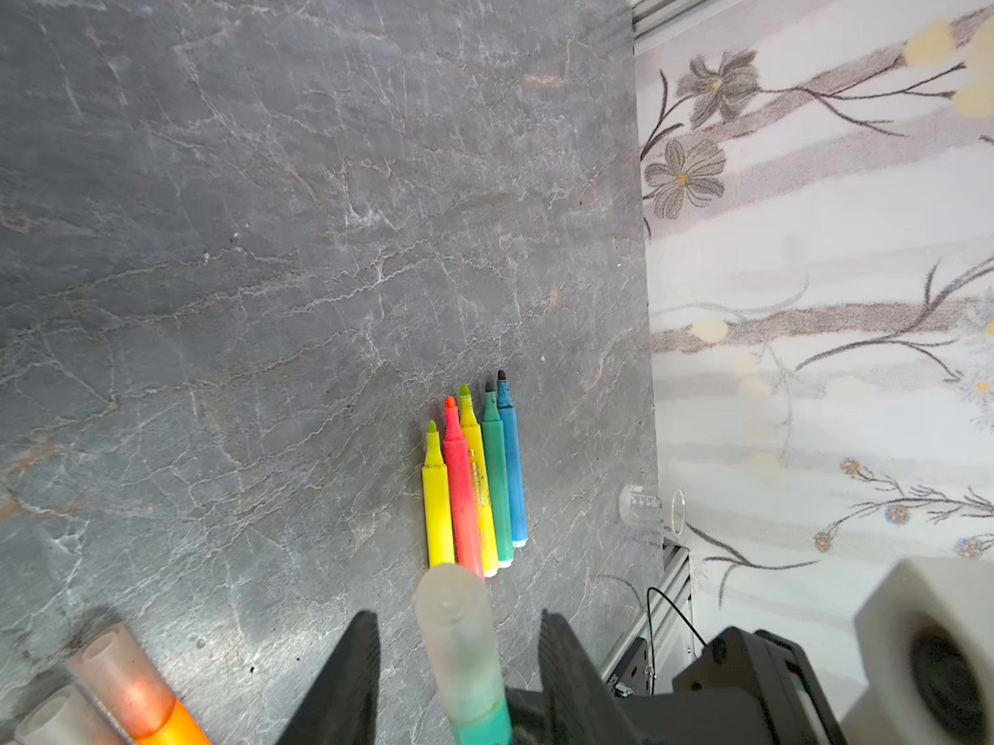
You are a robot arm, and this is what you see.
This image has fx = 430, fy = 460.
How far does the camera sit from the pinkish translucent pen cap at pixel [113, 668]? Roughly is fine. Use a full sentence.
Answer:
The pinkish translucent pen cap at pixel [113, 668] is at a depth of 0.15 m.
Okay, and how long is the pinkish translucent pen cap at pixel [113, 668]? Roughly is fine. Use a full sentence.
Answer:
At full length, the pinkish translucent pen cap at pixel [113, 668] measures close to 0.04 m.
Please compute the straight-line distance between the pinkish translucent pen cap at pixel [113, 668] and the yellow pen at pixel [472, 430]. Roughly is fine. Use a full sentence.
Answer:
Measured in 3D, the distance from the pinkish translucent pen cap at pixel [113, 668] to the yellow pen at pixel [472, 430] is 0.19 m.
